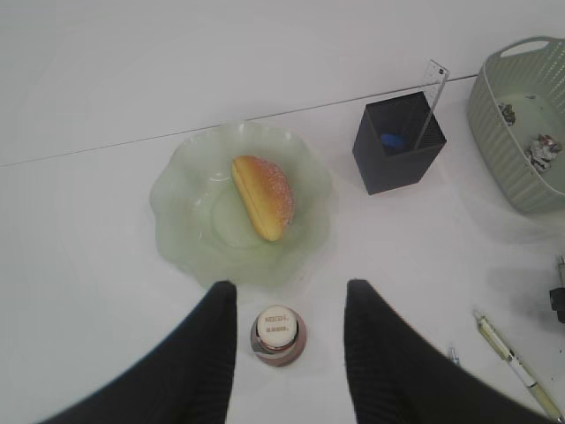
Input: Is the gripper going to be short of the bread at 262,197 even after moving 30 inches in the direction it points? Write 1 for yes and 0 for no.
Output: 0
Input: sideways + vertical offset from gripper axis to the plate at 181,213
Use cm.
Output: 13.0 centimeters to the left; 13.6 centimeters down.
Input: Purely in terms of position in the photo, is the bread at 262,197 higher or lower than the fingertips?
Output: Higher.
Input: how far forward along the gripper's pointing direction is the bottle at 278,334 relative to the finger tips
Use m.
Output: 0.185 meters.
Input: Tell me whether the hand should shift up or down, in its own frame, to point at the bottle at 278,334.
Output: Down.
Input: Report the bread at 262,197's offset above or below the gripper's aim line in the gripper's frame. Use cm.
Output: 10.8 centimeters down.
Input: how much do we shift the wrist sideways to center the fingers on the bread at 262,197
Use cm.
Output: 2.9 centimeters to the left.
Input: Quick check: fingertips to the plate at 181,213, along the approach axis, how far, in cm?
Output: 38.7 centimeters.
